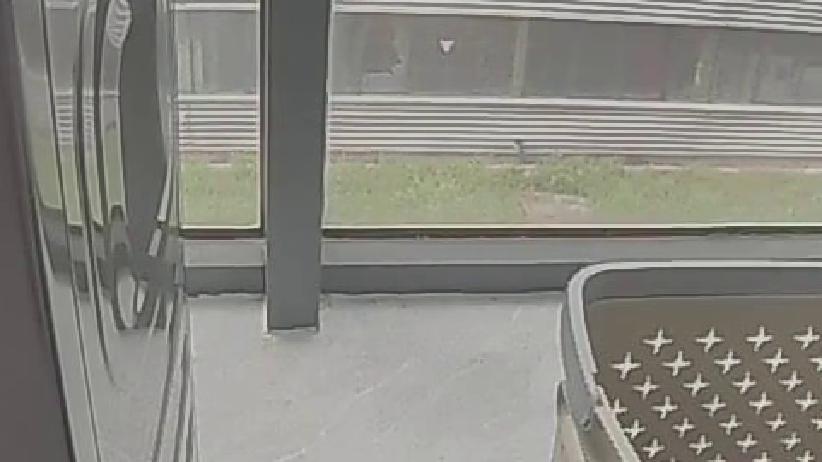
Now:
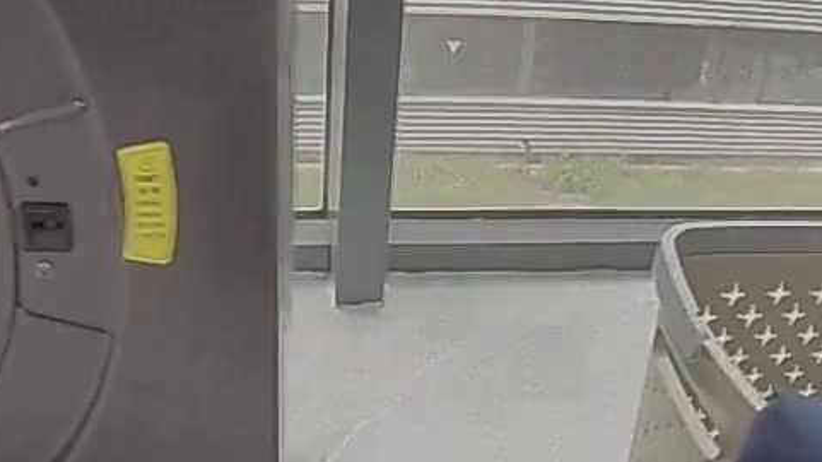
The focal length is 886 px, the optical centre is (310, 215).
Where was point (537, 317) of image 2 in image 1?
[481, 343]
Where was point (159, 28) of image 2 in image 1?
out of view
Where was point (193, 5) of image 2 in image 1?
out of view
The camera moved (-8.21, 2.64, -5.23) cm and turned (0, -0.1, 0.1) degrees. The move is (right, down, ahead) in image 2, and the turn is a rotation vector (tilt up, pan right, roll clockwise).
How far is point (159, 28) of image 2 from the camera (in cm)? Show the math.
Match in image 1: out of view, so can't triangulate
Estimated depth ≈ 32.1 cm
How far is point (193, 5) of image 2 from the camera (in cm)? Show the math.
Match in image 1: out of view, so can't triangulate
Estimated depth ≈ 31.7 cm
